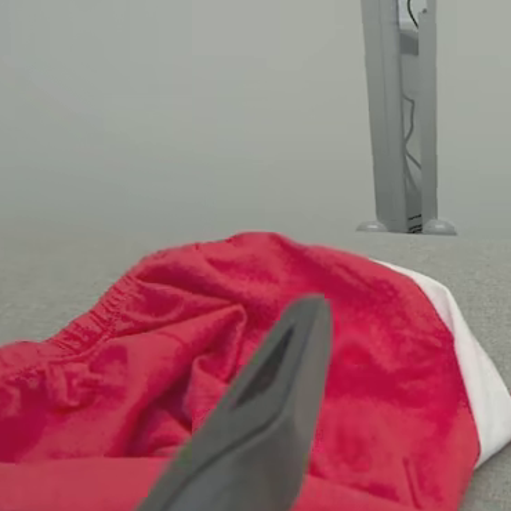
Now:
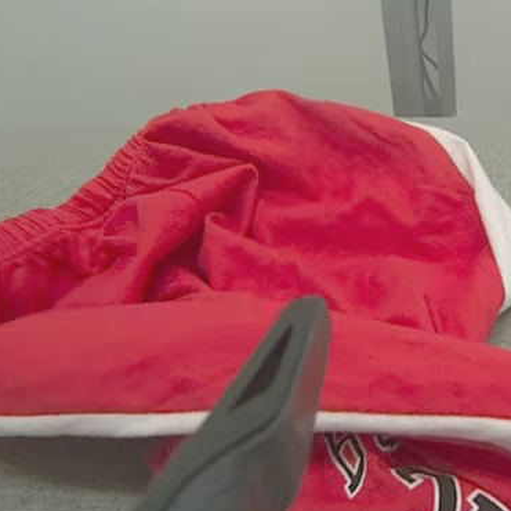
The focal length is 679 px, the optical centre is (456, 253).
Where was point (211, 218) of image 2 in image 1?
[198, 363]
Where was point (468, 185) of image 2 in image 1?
[448, 332]
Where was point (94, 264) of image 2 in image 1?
[72, 397]
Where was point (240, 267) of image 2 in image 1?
hidden
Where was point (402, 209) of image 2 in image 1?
[384, 354]
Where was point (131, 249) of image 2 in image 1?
[117, 392]
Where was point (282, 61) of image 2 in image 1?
[269, 160]
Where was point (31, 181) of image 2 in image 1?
[15, 292]
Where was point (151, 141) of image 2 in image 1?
[143, 281]
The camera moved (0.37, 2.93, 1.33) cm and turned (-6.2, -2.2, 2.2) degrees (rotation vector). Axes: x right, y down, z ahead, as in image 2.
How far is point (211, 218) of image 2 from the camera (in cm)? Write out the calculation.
Match in image 1: (198, 363)
Lens distortion: small
With the camera's turn undone = (198, 363) rotated by (6.2, 2.2, -2.2) degrees = (233, 297)
Parallax in y = 297 − 218 = 79 px
Pixels from centre = 297 − 253 = 44 px
Depth = (focal length × move down − pixels from centre × move ahead) ÷ parallax = (679 × 2.93 − 44 × 1.33) ÷ 79 = (1989.47 − 58.52) ÷ 79 = 1930.95 ÷ 79 = 24.4 cm
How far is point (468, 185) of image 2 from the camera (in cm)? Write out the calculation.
Match in image 1: (448, 332)
Lens distortion: small
With the camera's turn undone = (448, 332) rotated by (6.2, 2.2, -2.2) degrees = (476, 258)
Parallax in y = 258 − 185 = 73 px
Pixels from centre = 258 − 253 = 5 px
Depth = (focal length × move down − pixels from centre × move ahead) ÷ parallax = (679 × 2.93 − 5 × 1.33) ÷ 73 = (1989.47 − 6.65) ÷ 73 = 1982.82 ÷ 73 = 27.2 cm
